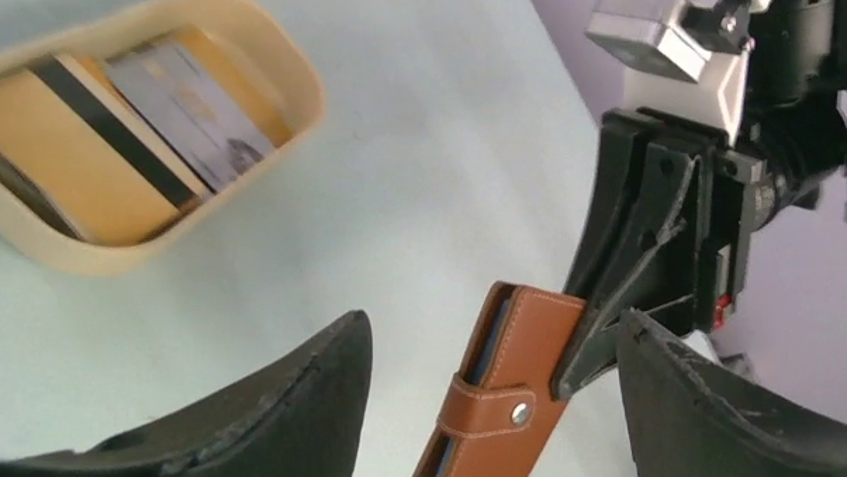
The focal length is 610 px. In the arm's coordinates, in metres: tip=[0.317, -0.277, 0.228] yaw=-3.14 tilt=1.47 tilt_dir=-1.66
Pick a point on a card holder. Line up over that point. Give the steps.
Card holder: at (498, 414)
Going straight down, the gripper lands at: (172, 465)
Error right in the picture ≈ 0.077 m
Error up in the picture ≈ 0.010 m
Picture right, in the arm's axes = (cos(yaw), sin(yaw)) = (cos(-3.14), sin(-3.14)) = (-1.000, -0.002)
Picture up, in the arm's axes = (-sin(yaw), cos(yaw)) = (0.002, -1.000)
Move = error right * picture right + error up * picture up = 0.077 * (-1.000, -0.002) + 0.010 * (0.002, -1.000) = (-0.077, -0.010) m
Target = tip + move = (0.317, -0.277) + (-0.077, -0.010) = (0.240, -0.287) m
Distance to move = sqrt((-0.077)^2 + (-0.010)^2) = 0.078 m
Lined up already (within 0.02 m)? 0.078 >= 0.02, so no
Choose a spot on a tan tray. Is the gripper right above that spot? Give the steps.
Tan tray: at (204, 6)
Going straight down, the gripper lands at: (172, 465)
Error right in the picture ≈ -0.062 m (measured parallel to the ground, though from here the point appears right of the landing spot)
Error up in the picture ≈ 0.250 m
Picture right, in the arm's axes = (cos(yaw), sin(yaw)) = (cos(-3.14), sin(-3.14)) = (-1.000, -0.002)
Picture up, in the arm's axes = (-sin(yaw), cos(yaw)) = (0.002, -1.000)
Move = error right * picture right + error up * picture up = -0.062 * (-1.000, -0.002) + 0.250 * (0.002, -1.000) = (0.062, -0.250) m
Target = tip + move = (0.317, -0.277) + (0.062, -0.250) = (0.379, -0.527) m
Distance to move = sqrt(0.062^2 + (-0.250)^2) = 0.258 m
Lined up (within 0.02 m)? 0.258 >= 0.02, so no
